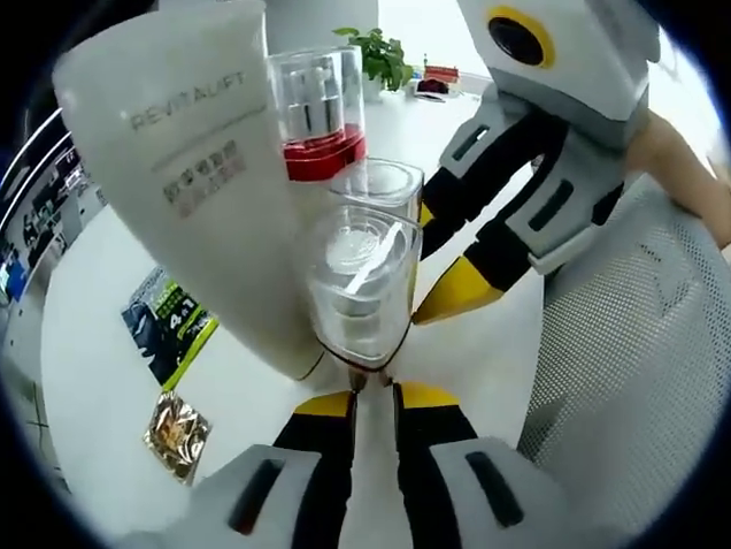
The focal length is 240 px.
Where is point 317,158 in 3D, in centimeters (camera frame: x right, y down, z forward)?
(-1.7, -4.1, 7.7)

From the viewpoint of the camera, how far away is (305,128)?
0.073 m

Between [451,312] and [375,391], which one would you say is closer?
[451,312]

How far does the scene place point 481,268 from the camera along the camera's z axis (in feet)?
0.307

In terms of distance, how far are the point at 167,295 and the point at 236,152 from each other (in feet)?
0.772

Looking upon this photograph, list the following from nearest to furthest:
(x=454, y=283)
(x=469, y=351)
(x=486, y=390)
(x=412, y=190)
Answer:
(x=412, y=190) → (x=454, y=283) → (x=486, y=390) → (x=469, y=351)

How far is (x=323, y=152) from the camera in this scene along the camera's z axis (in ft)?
0.256

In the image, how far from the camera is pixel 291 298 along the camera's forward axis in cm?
8.7

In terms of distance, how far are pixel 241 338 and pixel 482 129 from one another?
14.5cm

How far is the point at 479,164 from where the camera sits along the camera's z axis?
0.332 feet

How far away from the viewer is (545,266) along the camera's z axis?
0.076 meters

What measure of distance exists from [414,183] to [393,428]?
135 mm

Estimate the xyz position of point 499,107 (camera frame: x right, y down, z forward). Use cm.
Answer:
(6.8, -8.6, 8.9)

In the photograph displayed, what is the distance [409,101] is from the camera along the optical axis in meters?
0.773

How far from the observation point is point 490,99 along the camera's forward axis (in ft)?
0.304

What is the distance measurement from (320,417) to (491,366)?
12.5cm

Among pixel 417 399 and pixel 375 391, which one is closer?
pixel 417 399
